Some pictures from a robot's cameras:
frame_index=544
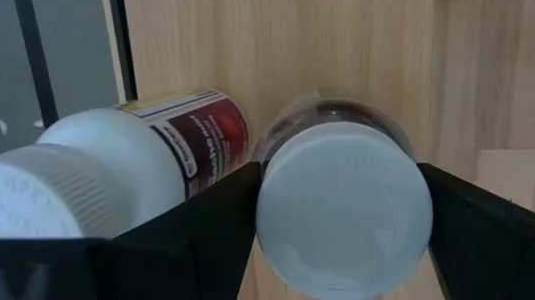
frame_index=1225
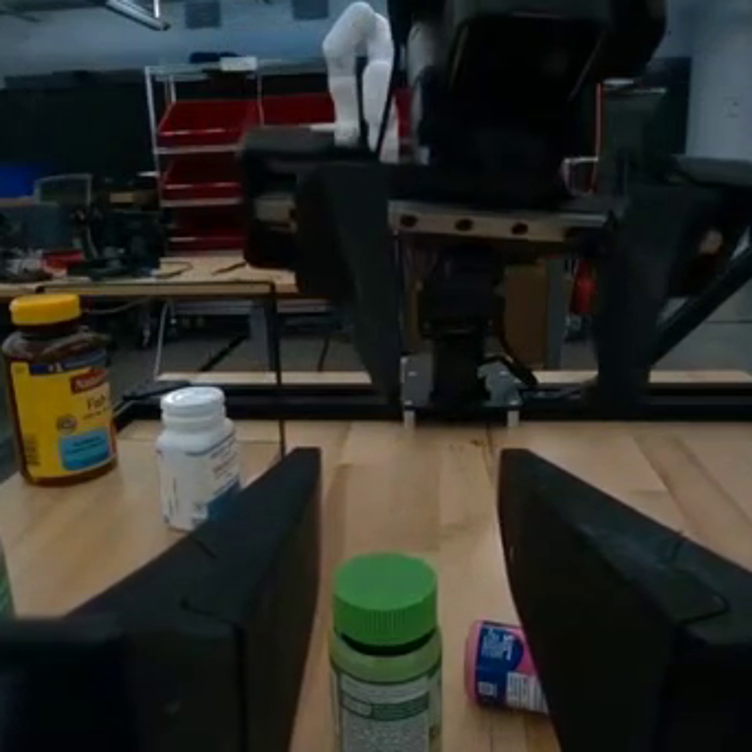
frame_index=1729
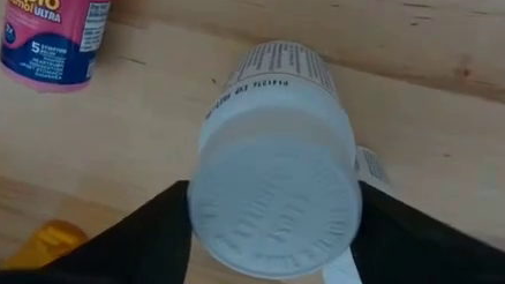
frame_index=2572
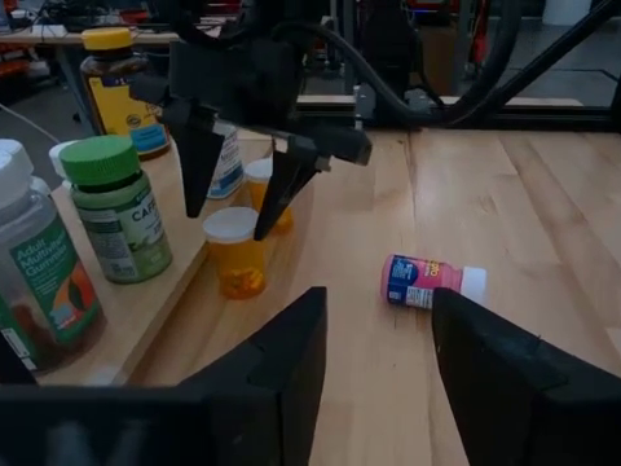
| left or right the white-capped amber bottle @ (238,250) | left |
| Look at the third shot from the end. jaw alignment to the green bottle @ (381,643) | left 0 cm, down 14 cm |
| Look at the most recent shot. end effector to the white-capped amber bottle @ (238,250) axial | 20 cm |
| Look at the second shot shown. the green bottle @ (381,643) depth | 28 cm |
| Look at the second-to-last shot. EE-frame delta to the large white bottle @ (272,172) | left 0 cm, up 2 cm, back 2 cm |
